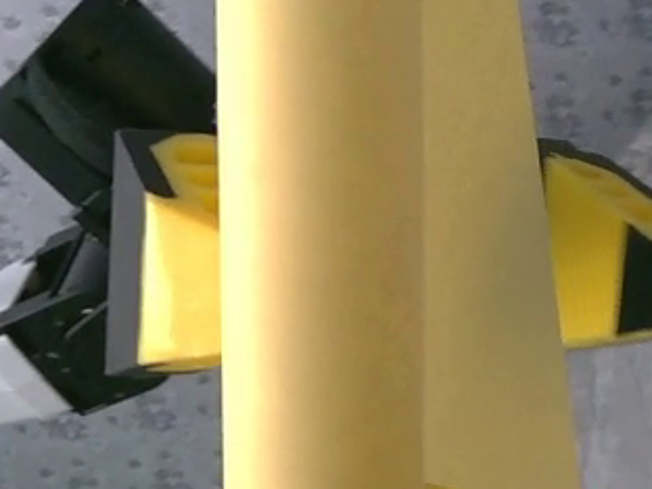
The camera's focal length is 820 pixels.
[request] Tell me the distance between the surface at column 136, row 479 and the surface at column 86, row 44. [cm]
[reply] 63.8 cm
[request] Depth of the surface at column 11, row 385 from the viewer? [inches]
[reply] 13.6 in
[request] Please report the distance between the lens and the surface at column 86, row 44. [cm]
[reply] 26.7 cm
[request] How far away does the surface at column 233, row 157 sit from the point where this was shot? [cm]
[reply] 6.0 cm
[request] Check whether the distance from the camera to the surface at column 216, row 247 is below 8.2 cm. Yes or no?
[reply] No
